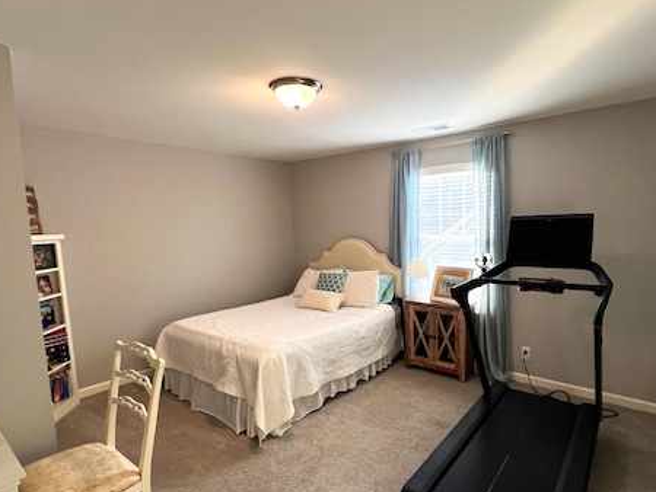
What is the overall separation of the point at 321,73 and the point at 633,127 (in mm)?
2434

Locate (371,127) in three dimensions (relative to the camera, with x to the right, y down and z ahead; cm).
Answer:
(41, -108, 346)

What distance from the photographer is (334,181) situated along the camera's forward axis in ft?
16.0

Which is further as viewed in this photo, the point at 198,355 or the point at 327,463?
the point at 198,355

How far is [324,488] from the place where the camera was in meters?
2.16

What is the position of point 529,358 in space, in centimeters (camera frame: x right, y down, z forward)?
(191, 107, 333)

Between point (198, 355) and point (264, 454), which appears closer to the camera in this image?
point (264, 454)

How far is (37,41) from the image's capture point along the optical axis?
1.87m

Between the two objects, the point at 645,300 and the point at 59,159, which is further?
the point at 59,159

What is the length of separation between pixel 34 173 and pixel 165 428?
237 cm

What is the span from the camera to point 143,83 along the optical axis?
2389 millimetres

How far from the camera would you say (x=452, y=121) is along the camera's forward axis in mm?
3308

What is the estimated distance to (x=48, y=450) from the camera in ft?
6.47

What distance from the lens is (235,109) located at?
290 centimetres

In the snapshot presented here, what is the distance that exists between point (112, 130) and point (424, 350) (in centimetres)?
361

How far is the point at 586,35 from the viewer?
1776mm

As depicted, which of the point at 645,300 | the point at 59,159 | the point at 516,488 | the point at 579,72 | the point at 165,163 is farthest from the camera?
the point at 165,163

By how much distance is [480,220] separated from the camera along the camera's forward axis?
3601 millimetres

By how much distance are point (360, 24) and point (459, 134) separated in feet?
7.80

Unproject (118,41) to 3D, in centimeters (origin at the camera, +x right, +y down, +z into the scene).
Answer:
(-97, -95, 187)

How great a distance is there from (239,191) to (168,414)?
2656 millimetres

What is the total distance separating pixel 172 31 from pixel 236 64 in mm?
392

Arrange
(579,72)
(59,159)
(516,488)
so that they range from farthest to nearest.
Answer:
(59,159) → (579,72) → (516,488)
